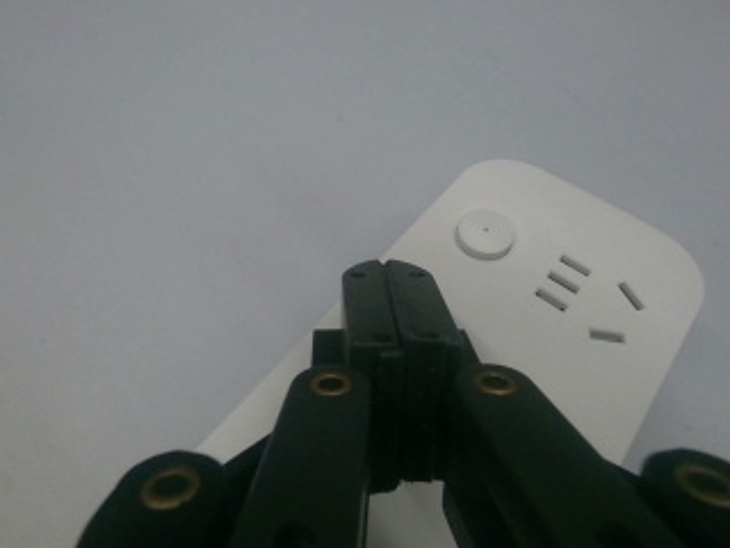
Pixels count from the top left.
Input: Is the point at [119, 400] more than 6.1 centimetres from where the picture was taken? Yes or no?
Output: yes
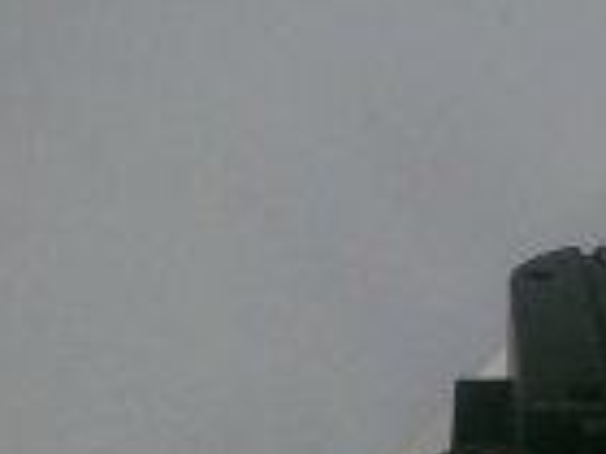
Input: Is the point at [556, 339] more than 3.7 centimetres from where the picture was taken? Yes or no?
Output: yes
